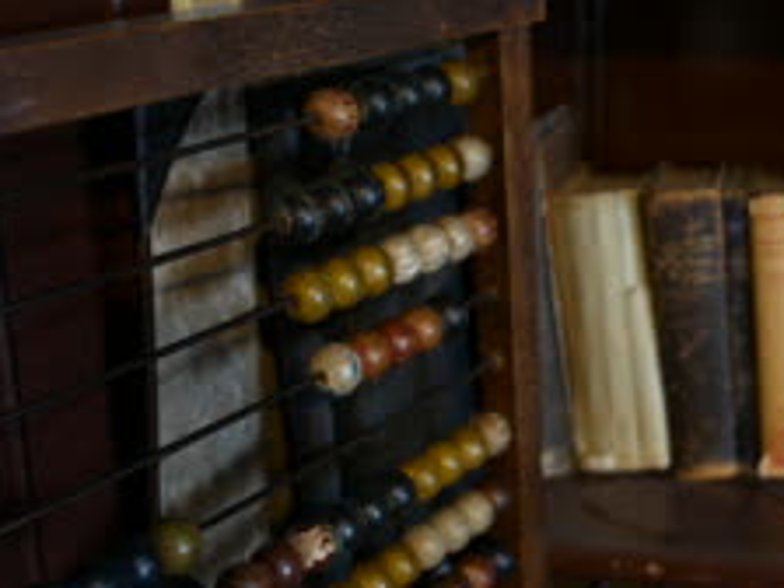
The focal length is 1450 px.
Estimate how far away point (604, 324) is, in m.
1.143
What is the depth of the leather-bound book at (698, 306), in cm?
112.4
